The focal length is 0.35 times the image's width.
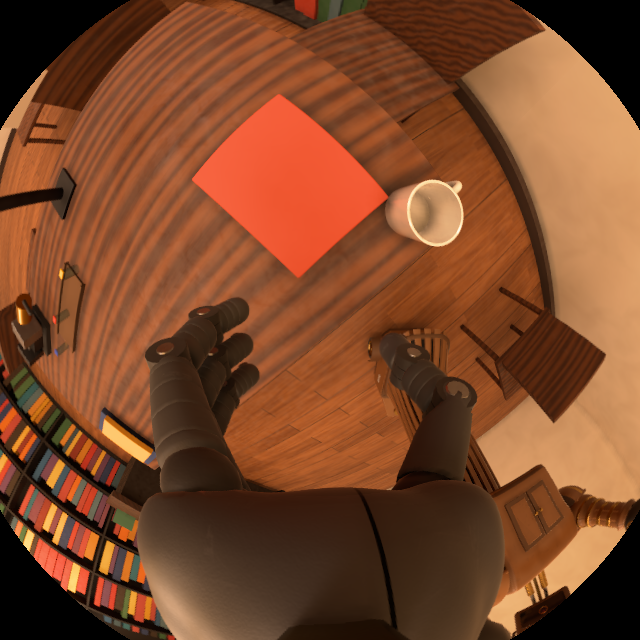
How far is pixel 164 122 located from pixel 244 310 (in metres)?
0.431

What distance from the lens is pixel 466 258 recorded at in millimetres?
1103

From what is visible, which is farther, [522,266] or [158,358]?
[522,266]

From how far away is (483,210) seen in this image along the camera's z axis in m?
0.970

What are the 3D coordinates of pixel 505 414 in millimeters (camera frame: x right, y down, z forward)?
(2322, 1183, 1951)

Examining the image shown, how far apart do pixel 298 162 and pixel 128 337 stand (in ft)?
1.710

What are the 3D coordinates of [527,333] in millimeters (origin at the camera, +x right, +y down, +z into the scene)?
(1123, 73, 845)

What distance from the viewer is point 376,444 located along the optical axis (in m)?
1.836

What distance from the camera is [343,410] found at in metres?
1.573

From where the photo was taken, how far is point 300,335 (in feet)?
1.369

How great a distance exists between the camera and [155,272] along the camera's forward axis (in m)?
0.342

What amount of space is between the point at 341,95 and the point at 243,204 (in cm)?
24.8

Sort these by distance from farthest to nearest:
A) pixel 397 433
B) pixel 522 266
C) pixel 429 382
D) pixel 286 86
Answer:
pixel 397 433
pixel 522 266
pixel 286 86
pixel 429 382

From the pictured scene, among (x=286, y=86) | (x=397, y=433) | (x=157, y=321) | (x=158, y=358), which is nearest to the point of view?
(x=158, y=358)

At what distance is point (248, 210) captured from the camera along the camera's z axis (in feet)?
0.949

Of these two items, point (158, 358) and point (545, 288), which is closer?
point (158, 358)

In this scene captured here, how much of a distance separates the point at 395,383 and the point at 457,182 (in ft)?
0.992

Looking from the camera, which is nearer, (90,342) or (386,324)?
(90,342)

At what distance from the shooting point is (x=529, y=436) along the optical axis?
1.546 m

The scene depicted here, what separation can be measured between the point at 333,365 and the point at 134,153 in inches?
53.54

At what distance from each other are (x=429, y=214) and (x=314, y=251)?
0.209 m

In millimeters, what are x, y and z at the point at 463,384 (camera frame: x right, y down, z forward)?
(65, 29, 84)

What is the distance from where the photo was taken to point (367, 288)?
15.09 inches
